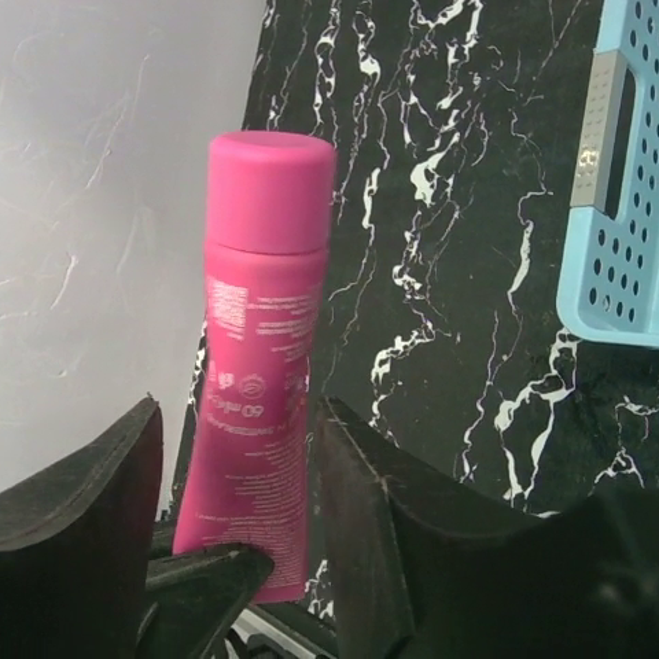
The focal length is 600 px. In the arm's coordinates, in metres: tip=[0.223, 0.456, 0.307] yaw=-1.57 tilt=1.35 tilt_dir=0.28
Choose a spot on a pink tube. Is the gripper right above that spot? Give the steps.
Pink tube: at (272, 168)
Spot straight below the gripper: (220, 406)
Offset right in the image ≈ 0.041 m
Offset up in the image ≈ 0.040 m
Image right, in the arm's axes = (cos(yaw), sin(yaw)) = (cos(-1.57), sin(-1.57)) = (0.001, -1.000)
Image up, in the arm's axes = (-sin(yaw), cos(yaw)) = (1.000, 0.001)
Move = offset right × image right + offset up × image up = 0.041 × (0.001, -1.000) + 0.040 × (1.000, 0.001) = (0.040, -0.041) m
New position = tip + move = (0.223, 0.456) + (0.040, -0.041) = (0.263, 0.415) m
Length of the move = √(0.040² + (-0.041)²) = 0.057 m
Lined up (within 0.02 m)? 0.057 ≥ 0.02, so no
